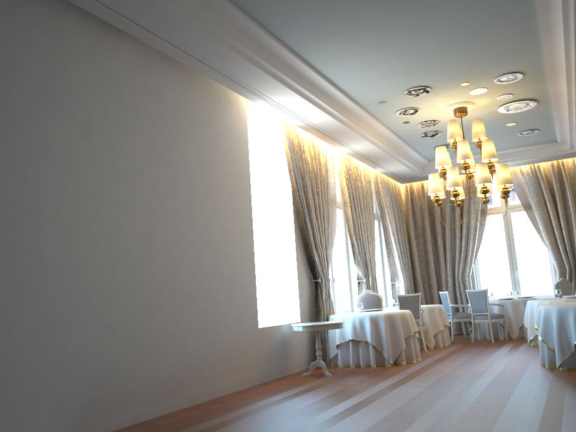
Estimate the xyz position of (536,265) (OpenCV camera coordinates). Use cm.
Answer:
(882, 174, 1972)

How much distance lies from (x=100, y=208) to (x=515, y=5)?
515 cm

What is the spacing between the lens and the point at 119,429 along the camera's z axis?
5416 millimetres

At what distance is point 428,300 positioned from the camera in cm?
1475

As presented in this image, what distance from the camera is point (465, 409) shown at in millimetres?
5305

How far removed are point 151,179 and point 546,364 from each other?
581 cm

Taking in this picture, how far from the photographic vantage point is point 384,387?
6.83 m

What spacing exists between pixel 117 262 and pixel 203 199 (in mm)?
1770

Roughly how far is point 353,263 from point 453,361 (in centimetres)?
345

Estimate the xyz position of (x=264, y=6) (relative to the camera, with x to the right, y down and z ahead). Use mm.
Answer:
(-261, -2295, 6054)

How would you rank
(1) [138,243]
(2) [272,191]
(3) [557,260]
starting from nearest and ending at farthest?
(1) [138,243] < (2) [272,191] < (3) [557,260]

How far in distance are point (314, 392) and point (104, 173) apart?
3607 mm

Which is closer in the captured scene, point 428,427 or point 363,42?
point 428,427

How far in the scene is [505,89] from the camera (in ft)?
29.9

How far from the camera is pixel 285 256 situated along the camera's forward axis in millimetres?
9436

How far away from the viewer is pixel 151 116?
643 cm

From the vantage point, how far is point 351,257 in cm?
1190

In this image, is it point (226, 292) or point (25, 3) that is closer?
point (25, 3)

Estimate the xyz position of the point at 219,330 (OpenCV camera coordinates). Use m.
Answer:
(-0.87, 1.46, 7.12)

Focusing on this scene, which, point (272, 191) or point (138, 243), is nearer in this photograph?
point (138, 243)

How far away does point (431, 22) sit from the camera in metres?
6.68

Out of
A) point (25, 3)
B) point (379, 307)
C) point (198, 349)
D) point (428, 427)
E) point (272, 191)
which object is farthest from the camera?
point (379, 307)

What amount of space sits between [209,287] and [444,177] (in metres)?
4.74
